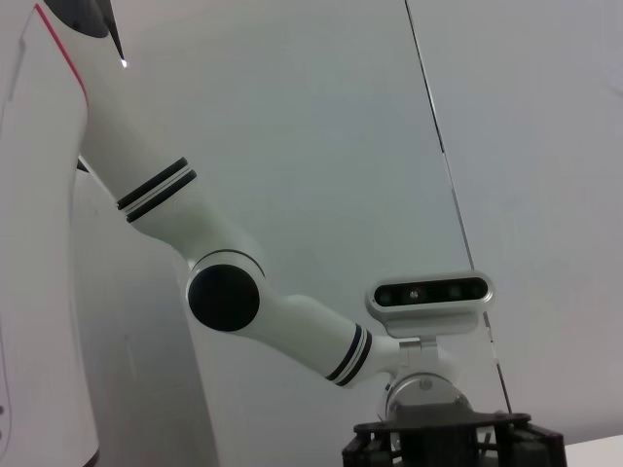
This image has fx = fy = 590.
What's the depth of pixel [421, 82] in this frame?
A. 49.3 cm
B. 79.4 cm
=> B.
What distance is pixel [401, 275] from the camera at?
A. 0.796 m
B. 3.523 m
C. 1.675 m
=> A.
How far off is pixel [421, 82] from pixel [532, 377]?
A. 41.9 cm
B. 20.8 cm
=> A.
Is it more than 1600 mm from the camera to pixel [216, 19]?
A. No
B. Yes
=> A.
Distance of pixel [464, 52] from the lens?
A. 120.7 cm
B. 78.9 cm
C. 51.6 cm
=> B.
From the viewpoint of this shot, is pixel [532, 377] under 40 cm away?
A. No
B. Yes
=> A.
